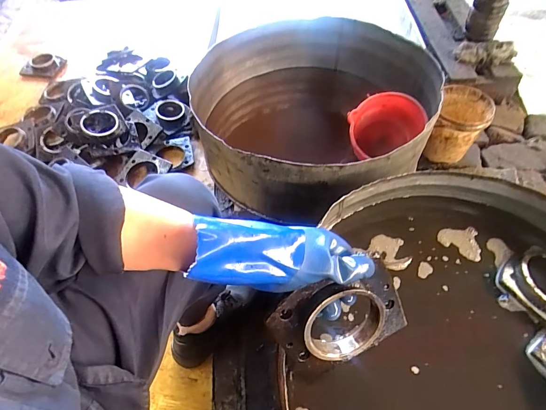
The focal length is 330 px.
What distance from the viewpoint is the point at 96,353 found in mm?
372

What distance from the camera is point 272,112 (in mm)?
1121

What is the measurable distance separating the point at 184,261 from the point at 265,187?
338 mm

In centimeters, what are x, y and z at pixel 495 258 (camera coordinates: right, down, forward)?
(37.8, 9.1, 56.3)

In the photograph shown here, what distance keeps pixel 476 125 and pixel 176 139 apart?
90.4cm

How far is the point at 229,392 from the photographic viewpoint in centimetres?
72.2

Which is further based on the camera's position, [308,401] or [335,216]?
[335,216]

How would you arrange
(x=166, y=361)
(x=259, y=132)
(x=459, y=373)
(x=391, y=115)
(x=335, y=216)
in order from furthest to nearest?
(x=259, y=132) > (x=391, y=115) > (x=166, y=361) > (x=335, y=216) > (x=459, y=373)

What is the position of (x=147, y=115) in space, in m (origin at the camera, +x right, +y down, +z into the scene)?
(-0.464, -0.331, 1.225)

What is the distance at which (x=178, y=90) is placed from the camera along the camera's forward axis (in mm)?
1272

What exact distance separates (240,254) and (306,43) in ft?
2.651

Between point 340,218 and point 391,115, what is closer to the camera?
point 340,218

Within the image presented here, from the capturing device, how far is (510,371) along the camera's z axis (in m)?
0.470

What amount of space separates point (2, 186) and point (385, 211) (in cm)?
60.9

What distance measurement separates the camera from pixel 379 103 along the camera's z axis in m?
0.806

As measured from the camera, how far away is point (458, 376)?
466 millimetres

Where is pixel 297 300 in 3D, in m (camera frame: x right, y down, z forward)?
(0.029, 0.110, 0.384)

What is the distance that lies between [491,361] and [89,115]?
4.113 feet

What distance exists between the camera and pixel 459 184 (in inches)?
23.56

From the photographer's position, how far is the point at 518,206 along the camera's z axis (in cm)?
59.1

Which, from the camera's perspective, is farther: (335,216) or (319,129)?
(319,129)

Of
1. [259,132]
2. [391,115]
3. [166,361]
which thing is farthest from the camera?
[259,132]

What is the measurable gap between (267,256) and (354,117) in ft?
1.874
